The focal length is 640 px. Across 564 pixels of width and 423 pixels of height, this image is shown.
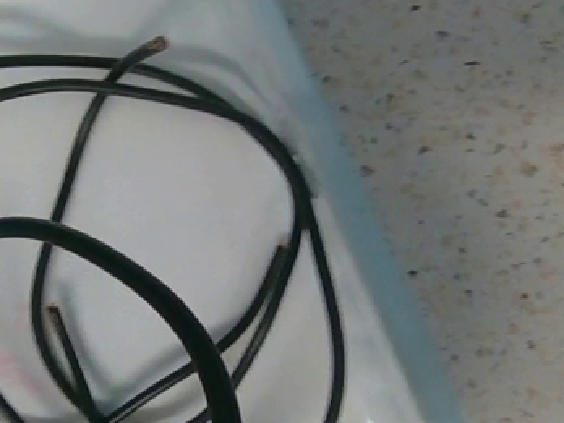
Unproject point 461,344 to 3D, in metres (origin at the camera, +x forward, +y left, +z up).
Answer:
(0.170, -0.047, -0.035)

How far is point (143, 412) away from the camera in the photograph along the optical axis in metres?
0.17

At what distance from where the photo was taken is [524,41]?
0.17 meters

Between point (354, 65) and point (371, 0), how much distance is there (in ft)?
0.06

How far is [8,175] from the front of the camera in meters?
0.17

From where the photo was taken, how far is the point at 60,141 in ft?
0.56

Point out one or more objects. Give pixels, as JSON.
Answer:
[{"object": "black cable", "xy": [15, 226]}]

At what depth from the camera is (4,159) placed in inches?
6.79

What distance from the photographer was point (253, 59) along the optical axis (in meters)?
0.17

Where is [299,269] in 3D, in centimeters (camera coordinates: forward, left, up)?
(16.6, -0.4, -1.5)

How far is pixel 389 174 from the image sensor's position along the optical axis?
0.17 meters

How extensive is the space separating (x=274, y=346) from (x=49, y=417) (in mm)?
68

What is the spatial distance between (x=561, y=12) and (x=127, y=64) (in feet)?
0.37

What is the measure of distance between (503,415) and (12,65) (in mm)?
163

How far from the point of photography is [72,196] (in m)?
0.17
